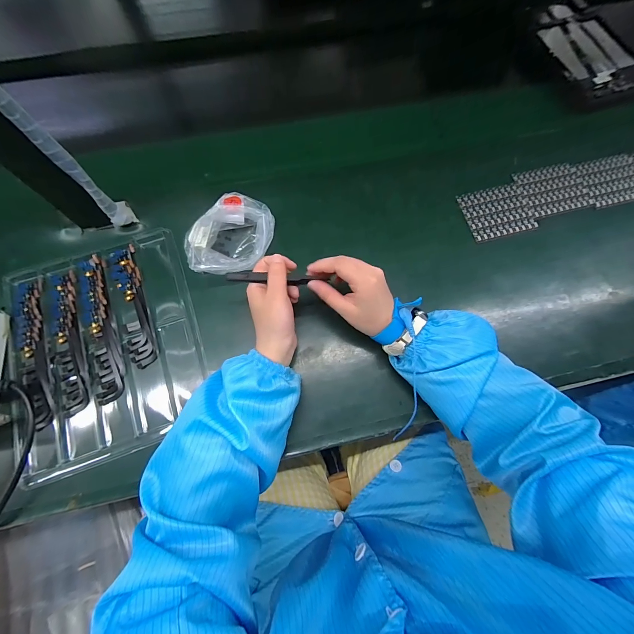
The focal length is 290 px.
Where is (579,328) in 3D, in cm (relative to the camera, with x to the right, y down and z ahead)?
(35.1, 1.5, 39.0)

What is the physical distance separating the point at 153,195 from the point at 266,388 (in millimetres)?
356

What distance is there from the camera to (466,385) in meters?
0.308

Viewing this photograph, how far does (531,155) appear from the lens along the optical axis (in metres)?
0.509

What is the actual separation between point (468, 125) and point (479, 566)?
0.599m

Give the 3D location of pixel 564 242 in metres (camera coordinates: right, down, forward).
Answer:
(0.359, -0.108, 0.424)

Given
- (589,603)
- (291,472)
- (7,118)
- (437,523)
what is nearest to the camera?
(589,603)

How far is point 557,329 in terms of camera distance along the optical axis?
38.7 cm

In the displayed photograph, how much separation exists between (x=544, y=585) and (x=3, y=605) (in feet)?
2.571

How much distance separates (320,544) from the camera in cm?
36.0

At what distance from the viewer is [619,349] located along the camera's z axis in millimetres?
383

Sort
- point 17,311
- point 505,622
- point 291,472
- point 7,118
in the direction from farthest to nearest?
1. point 291,472
2. point 17,311
3. point 7,118
4. point 505,622

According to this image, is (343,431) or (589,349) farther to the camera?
(589,349)

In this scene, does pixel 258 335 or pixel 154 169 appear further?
pixel 154 169

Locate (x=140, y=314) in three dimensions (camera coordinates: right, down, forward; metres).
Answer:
(-0.228, -0.003, 0.378)

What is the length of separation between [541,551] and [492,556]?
61mm

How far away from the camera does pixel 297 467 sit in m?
0.556

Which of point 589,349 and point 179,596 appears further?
point 589,349

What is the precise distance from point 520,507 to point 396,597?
146mm

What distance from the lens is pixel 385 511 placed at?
17.53 inches

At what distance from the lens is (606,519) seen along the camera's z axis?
217 mm

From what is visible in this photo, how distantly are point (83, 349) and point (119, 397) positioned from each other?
3.05 inches

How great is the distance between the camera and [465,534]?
43.9 cm
